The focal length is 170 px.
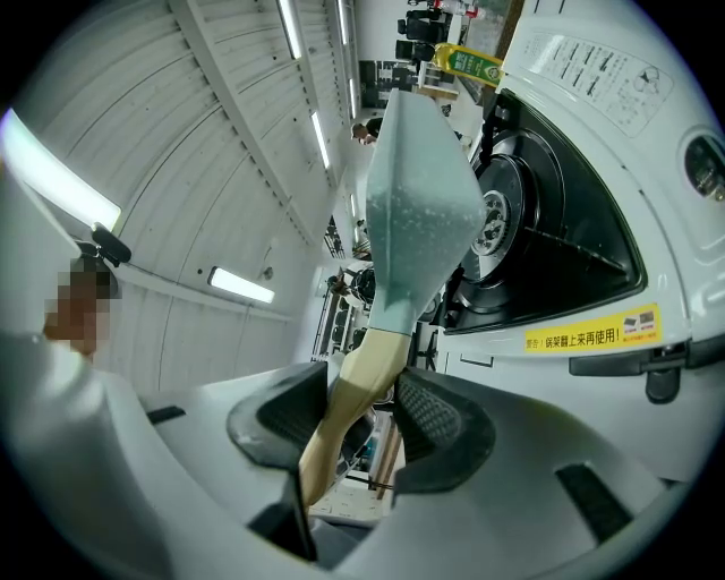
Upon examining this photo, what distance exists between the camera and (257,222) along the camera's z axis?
230.1 cm

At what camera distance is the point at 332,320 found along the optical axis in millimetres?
3584

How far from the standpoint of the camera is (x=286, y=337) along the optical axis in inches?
151.12

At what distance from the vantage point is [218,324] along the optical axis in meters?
1.860

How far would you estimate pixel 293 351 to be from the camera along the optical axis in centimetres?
437.6

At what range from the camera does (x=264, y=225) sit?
2470mm

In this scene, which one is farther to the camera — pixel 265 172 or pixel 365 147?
pixel 365 147

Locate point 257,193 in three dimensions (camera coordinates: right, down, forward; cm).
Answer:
(-156.4, -139.0, 212.1)

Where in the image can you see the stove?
(554, 225)

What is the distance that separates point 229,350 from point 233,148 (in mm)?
2741

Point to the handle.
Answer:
(356,373)

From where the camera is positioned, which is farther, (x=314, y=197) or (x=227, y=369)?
(x=314, y=197)

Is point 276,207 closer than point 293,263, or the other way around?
point 276,207

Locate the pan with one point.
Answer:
(419, 192)

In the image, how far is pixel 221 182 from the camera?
4.860 feet

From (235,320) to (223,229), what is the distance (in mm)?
1297

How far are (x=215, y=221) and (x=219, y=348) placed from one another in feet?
5.488

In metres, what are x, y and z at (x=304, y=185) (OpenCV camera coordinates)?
(-1.281, -2.204, 3.292)

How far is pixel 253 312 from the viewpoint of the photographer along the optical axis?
2.327 metres

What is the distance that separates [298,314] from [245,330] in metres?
1.953
